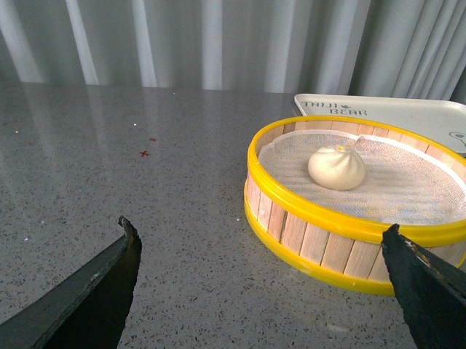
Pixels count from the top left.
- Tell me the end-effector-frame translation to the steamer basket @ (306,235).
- 0.048 metres to the right / 0.081 metres down / 0.094 metres forward
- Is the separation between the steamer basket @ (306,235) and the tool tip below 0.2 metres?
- yes
